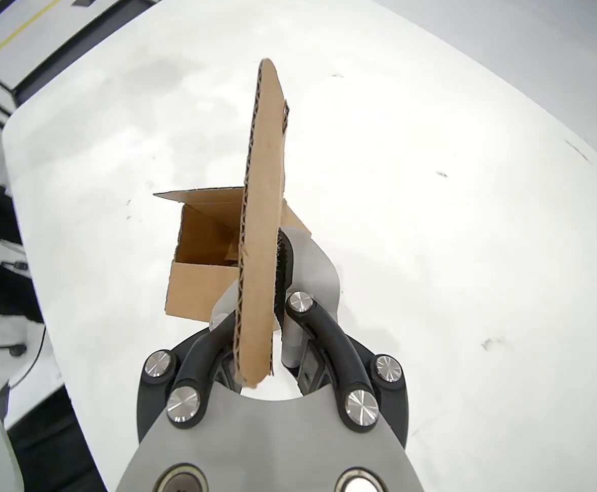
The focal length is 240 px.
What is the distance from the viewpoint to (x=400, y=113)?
0.272 meters

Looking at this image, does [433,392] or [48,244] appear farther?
[48,244]

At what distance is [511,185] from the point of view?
238 mm

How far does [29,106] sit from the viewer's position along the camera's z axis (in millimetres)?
352

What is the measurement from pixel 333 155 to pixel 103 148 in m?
0.308

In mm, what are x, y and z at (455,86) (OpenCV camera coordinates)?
(180, -184, 273)

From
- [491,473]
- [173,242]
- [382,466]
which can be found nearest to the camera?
[382,466]

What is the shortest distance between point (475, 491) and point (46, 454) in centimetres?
78.5

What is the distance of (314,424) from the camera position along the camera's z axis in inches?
2.23

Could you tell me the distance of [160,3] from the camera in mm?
379

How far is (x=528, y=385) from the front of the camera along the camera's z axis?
19.3 cm

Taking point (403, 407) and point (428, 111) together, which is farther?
point (428, 111)

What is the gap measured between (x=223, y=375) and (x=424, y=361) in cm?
19.4

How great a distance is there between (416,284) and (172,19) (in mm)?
536

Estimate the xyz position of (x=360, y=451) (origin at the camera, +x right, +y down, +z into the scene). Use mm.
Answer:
(13, 45, 53)

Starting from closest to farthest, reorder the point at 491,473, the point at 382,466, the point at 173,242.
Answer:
the point at 382,466 < the point at 491,473 < the point at 173,242

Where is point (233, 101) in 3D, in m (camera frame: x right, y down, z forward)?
(-0.086, -0.186, 0.301)

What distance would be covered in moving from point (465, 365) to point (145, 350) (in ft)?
0.953

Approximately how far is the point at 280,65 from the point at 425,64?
183 millimetres

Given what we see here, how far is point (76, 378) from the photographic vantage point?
0.229m

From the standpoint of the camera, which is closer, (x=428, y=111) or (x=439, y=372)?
(x=439, y=372)

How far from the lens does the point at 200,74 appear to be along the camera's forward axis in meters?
0.320

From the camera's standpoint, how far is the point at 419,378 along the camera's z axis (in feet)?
0.669
